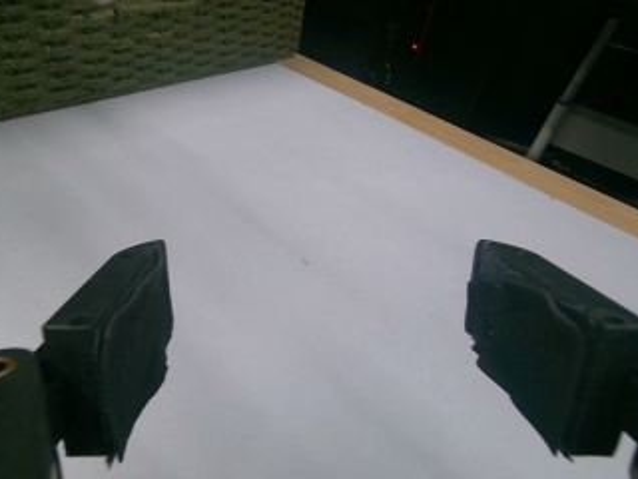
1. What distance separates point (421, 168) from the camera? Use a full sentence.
Point (421, 168) has a depth from the camera of 38.1 cm.
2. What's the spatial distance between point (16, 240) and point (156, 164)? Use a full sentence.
The distance separating point (16, 240) and point (156, 164) is roughly 11.1 cm.
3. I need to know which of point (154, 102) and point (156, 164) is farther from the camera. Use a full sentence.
When point (154, 102) and point (156, 164) are compared by camera distance, the farther is point (154, 102).
